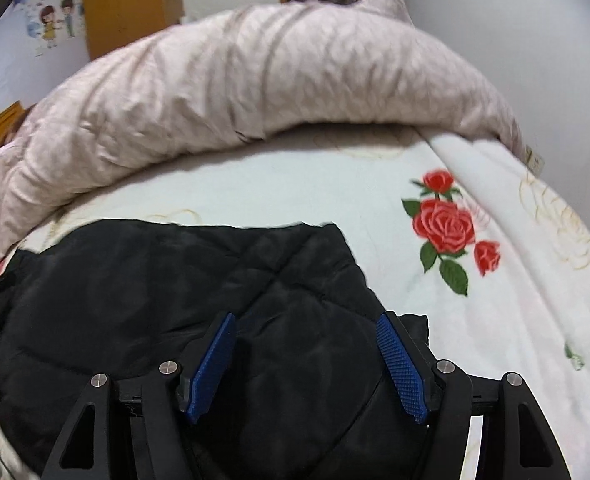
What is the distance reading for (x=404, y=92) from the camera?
0.327m

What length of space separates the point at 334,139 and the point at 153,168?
14.25 inches

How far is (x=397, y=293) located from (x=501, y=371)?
0.138 m

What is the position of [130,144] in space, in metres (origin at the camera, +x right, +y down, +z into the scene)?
(-0.300, -0.175, 0.376)

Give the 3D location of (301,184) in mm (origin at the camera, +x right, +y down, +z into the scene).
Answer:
(10, -79, 362)

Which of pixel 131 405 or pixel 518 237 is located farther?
pixel 518 237

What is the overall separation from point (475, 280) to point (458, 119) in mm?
286

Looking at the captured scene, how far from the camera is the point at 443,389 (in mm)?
61

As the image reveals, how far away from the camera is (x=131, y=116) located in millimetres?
344

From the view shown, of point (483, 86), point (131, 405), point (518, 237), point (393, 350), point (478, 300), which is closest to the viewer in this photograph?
point (131, 405)

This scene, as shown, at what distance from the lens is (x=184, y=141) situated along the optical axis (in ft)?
1.313

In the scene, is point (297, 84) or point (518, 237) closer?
point (518, 237)

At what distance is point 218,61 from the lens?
0.332 m

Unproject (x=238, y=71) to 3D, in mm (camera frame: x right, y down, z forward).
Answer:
(-92, -267, 339)

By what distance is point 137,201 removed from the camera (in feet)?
1.257

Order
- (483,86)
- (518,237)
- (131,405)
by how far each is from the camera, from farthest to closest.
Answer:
1. (483,86)
2. (518,237)
3. (131,405)

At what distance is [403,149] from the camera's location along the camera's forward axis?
39.1cm

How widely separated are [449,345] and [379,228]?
0.155 meters

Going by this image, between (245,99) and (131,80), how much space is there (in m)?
0.242

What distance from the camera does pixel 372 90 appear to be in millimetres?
338

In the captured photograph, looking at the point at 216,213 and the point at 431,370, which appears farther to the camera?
the point at 216,213

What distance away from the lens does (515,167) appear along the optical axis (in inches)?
11.64

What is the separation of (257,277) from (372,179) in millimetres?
261
